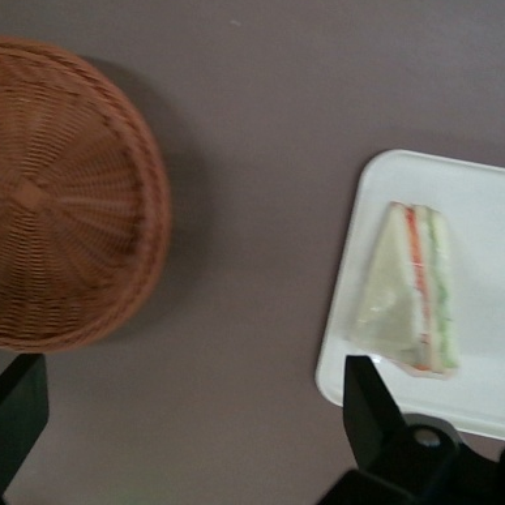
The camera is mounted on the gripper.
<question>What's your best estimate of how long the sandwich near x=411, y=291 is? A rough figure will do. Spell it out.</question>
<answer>Sixteen centimetres.</answer>
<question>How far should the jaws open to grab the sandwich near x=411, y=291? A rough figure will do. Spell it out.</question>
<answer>Eight centimetres.</answer>
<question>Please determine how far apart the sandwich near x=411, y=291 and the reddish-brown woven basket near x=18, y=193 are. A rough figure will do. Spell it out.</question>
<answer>Thirty-nine centimetres.</answer>
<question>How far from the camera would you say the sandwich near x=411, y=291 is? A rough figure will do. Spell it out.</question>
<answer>Forty-eight centimetres.</answer>
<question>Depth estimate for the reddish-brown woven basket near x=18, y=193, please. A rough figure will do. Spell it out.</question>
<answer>Fifty centimetres.</answer>
